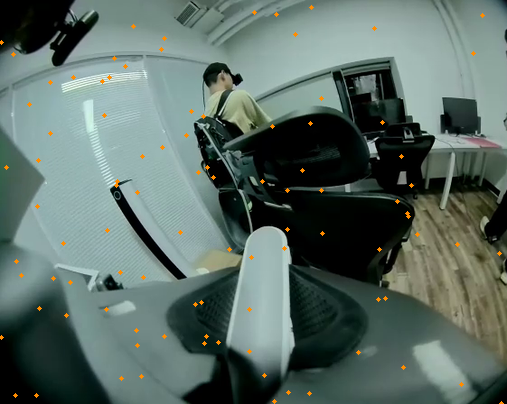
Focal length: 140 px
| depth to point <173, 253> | 0.77 m |
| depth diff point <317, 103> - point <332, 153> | 1.33 m |
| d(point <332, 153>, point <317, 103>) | 2.02 m |
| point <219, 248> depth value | 1.42 m |
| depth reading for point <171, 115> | 1.04 m |
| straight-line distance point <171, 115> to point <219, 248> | 1.39 m |
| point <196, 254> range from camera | 1.21 m |
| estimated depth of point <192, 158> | 1.24 m |
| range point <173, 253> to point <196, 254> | 0.47 m |
